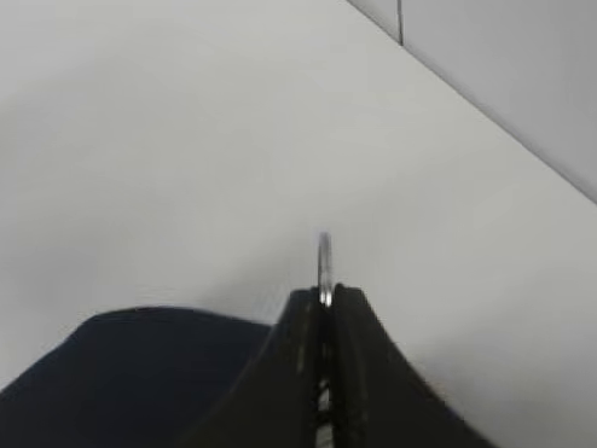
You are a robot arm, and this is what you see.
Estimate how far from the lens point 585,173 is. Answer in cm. 36.9 centimetres.
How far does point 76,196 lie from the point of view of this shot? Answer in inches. Estimated at 18.2 inches.
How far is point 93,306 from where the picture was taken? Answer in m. I'd estimate 0.405 metres.
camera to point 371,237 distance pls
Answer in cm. I'd say 38.8 centimetres.
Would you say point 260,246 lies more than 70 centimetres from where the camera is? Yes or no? no
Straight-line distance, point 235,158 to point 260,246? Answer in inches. Close to 3.3 inches.
